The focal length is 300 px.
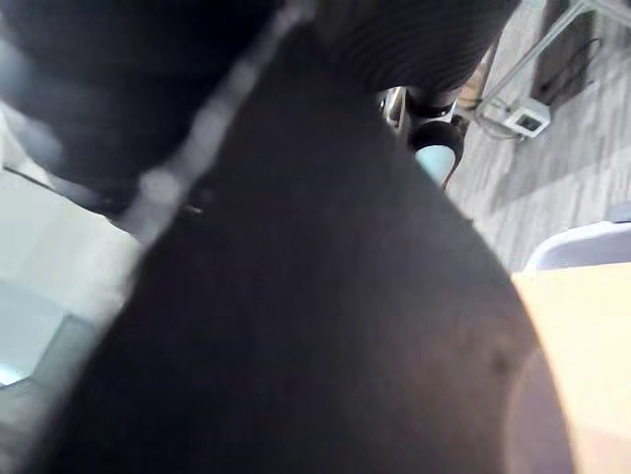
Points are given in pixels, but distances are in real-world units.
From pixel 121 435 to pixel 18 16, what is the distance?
0.306 feet

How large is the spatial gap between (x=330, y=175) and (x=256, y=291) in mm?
29

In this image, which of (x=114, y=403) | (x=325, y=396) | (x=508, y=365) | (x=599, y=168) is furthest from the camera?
(x=599, y=168)

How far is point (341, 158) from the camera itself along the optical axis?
63 mm

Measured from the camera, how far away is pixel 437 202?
0.250ft

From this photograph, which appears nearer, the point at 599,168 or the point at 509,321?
the point at 509,321

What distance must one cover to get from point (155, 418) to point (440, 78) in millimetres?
86

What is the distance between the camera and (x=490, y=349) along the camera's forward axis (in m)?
0.095

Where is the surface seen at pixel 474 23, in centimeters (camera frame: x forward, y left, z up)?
(5.3, -3.0, 4.0)

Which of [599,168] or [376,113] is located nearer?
[376,113]

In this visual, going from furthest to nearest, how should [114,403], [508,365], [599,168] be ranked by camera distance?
[599,168]
[508,365]
[114,403]

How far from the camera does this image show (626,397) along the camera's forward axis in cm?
7.7

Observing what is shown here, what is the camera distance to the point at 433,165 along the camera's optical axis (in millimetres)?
116

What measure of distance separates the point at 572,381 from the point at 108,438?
116 mm

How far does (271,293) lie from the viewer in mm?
79

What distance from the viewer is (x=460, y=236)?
0.078 meters

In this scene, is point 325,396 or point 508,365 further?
point 508,365

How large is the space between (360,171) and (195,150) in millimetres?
35

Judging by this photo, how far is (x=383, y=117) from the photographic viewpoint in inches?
2.69

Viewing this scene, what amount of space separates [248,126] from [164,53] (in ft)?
0.062

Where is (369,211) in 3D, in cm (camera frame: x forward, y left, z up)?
(7.8, -1.6, 0.9)

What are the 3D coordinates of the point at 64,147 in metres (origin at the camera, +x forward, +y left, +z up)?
(0.066, 0.054, 0.022)

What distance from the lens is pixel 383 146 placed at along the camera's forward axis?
66 mm
